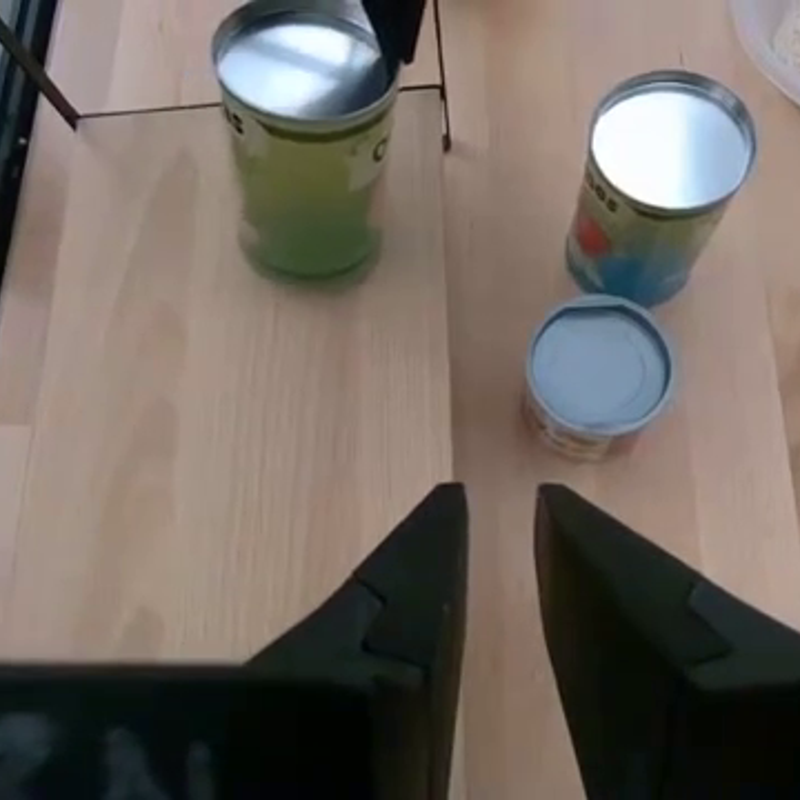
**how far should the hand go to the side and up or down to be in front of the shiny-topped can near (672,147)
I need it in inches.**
For the TCP to aim directly at the shiny-topped can near (672,147), the required in-plane correction is 3.4 in right and 1.9 in up.

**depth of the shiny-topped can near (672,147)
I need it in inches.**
The distance from the camera to the shiny-topped can near (672,147) is 11.6 in.

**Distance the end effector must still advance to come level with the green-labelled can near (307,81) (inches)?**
Moving straight along its axis, the tool tip reaches the level of the green-labelled can near (307,81) after 7.3 in.

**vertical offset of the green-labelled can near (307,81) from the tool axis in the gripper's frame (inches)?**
To line the gripper up with the green-labelled can near (307,81) in its own frame, it must move 2.8 in up.

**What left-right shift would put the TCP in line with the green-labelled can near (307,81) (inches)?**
Measured left/right from the fingertips, the green-labelled can near (307,81) sits 2.2 in left.

